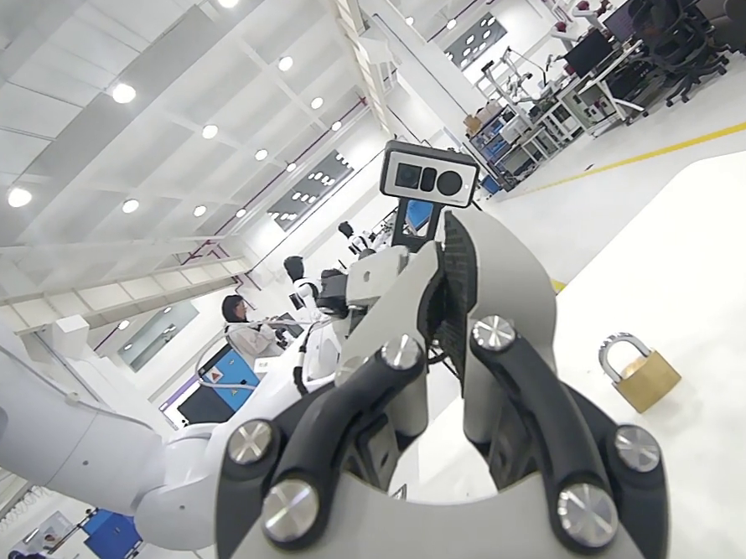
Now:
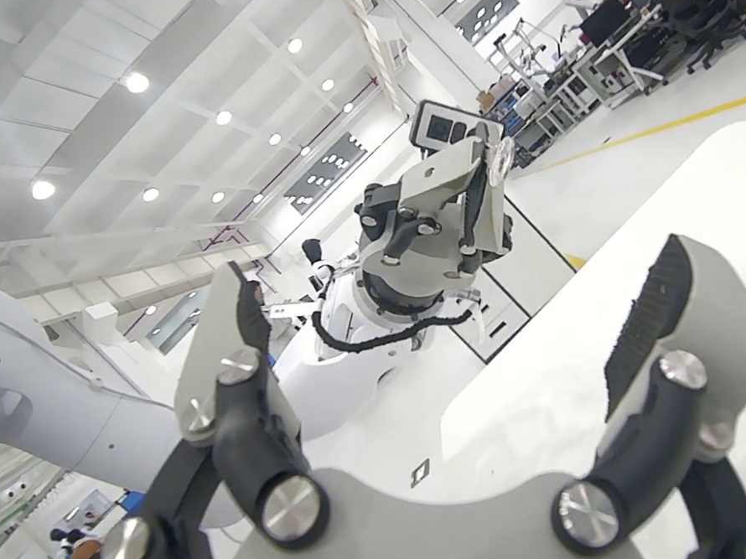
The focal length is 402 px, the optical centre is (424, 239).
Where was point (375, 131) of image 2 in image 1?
[362, 149]
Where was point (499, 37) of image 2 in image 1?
[486, 64]
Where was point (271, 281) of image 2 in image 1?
[250, 297]
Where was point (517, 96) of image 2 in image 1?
[503, 121]
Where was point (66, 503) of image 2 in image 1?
[26, 524]
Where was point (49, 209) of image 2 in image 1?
[25, 217]
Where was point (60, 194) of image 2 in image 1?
[37, 202]
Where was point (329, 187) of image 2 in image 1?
[314, 204]
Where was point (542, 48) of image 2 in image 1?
[528, 76]
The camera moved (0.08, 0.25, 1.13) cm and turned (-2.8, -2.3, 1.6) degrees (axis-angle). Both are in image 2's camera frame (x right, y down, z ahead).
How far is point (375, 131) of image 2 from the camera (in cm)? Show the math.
In image 1: (362, 149)
Lens distortion: small
With the camera's turn undone = (362, 149) rotated by (2.8, 2.3, -1.6) degrees = (375, 130)
Parallax in y = 130 − 131 = -1 px, too small to triangulate
Depth by eye ≈ 689.7 cm
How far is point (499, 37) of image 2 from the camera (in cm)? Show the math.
In image 1: (486, 64)
Lens distortion: small
With the camera's turn undone = (486, 64) rotated by (2.8, 2.3, -1.6) degrees = (499, 37)
Parallax in x = 499 − 499 = 0 px, too small to triangulate
Depth by eye ≈ 637.1 cm
